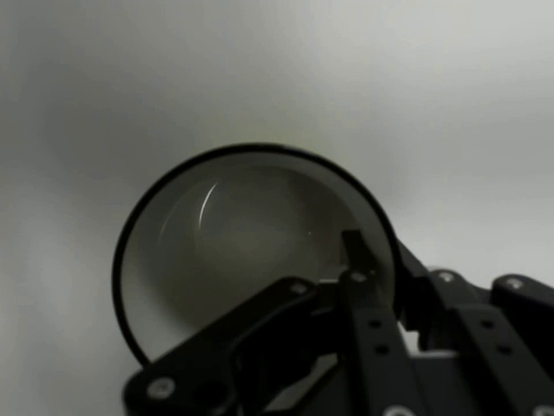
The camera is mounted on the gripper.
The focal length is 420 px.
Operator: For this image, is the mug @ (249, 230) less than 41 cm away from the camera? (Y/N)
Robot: Y.
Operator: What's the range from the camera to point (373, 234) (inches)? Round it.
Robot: 6 in.
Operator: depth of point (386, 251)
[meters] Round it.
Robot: 0.15 m.
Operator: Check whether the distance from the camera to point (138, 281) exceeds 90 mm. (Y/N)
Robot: Y.
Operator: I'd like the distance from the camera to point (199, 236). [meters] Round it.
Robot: 0.20 m.
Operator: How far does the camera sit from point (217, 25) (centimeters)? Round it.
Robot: 19 cm.
